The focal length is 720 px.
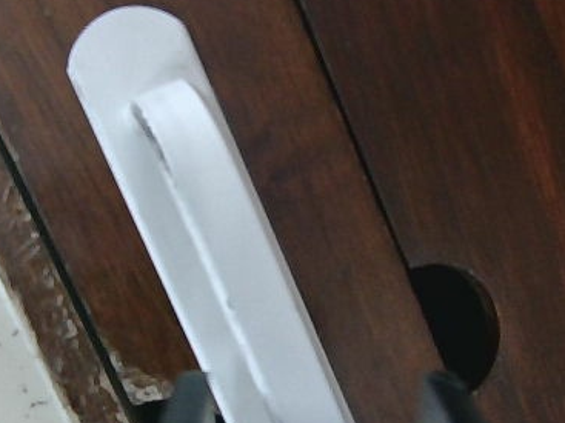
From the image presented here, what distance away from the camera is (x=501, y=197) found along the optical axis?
0.199 metres

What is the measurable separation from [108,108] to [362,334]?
8.7 centimetres

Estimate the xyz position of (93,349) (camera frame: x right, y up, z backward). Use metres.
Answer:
(-0.046, -0.034, -0.173)

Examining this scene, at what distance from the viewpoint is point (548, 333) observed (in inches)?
8.03

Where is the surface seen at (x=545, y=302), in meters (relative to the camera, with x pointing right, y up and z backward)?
(0.074, -0.025, -0.203)

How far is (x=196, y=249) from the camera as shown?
0.519 feet

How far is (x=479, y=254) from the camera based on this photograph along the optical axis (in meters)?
0.198

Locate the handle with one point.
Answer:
(220, 271)

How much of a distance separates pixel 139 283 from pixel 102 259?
0.035 ft

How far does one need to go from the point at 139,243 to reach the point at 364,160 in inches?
2.43

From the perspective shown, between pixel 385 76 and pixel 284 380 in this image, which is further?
pixel 385 76

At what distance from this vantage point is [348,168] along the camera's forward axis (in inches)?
7.42

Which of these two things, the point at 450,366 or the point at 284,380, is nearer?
the point at 284,380

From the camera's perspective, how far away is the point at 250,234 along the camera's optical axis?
0.147m

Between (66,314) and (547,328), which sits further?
(547,328)

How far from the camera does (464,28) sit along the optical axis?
19.5 cm

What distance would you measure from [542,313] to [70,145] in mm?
135

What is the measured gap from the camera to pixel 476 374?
0.199 m
